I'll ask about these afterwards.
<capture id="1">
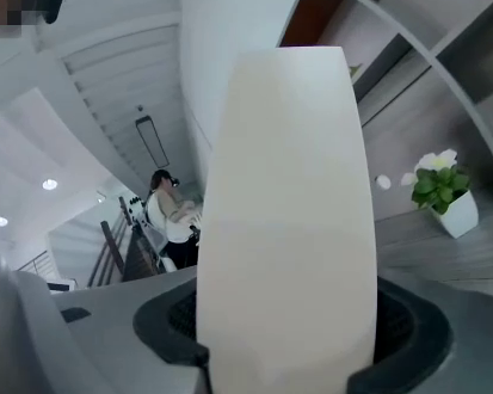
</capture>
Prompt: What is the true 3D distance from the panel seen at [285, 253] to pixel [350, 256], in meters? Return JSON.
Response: {"answer_m": 0.027}

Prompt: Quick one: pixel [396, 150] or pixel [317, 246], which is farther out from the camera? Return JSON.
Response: {"answer": "pixel [396, 150]"}

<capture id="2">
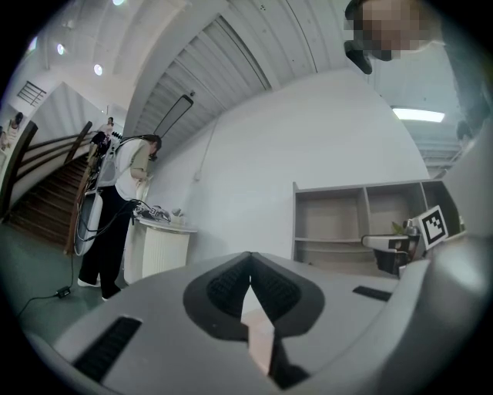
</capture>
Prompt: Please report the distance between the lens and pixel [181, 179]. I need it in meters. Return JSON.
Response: {"answer_m": 1.598}

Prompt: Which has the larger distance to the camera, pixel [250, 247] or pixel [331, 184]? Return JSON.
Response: {"answer": "pixel [250, 247]"}

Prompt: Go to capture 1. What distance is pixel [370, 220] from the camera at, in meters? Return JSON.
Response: {"answer_m": 0.064}

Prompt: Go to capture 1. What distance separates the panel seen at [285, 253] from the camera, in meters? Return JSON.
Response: {"answer_m": 0.072}

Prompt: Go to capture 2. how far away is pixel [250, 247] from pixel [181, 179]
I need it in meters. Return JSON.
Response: {"answer_m": 1.474}

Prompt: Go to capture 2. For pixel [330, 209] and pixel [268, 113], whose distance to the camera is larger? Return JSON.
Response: {"answer": "pixel [268, 113]"}

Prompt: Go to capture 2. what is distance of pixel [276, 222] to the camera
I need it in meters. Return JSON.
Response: {"answer_m": 0.662}

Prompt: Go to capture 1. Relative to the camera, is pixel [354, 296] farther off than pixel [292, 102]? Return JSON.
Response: {"answer": false}

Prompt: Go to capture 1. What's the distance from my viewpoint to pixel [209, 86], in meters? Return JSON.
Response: {"answer_m": 1.199}

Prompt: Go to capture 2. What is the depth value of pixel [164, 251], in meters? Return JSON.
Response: {"answer_m": 0.566}

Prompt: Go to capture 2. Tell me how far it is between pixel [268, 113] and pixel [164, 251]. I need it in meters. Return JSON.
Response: {"answer_m": 1.436}

